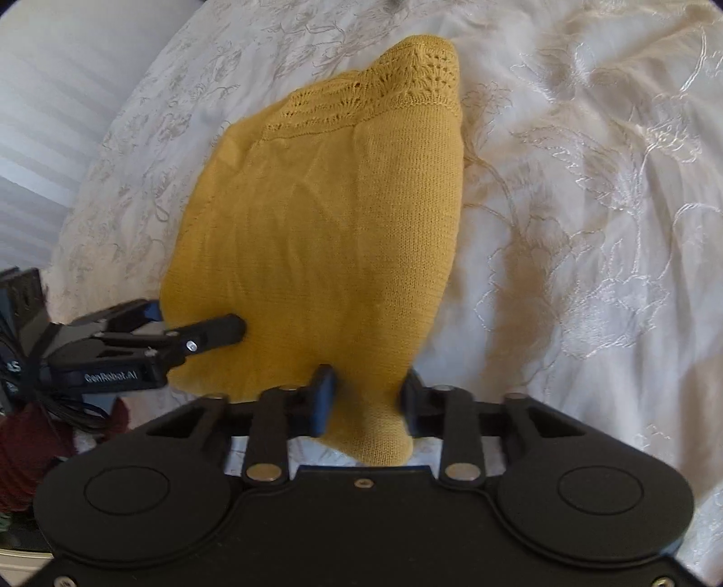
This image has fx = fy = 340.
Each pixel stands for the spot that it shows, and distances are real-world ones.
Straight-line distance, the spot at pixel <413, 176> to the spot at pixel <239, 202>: 12.9 cm.
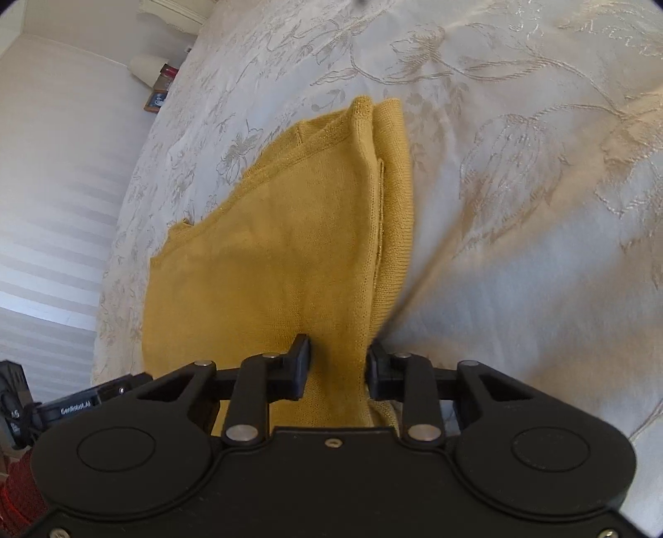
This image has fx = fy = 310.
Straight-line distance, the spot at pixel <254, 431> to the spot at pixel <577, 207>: 11.8 cm.
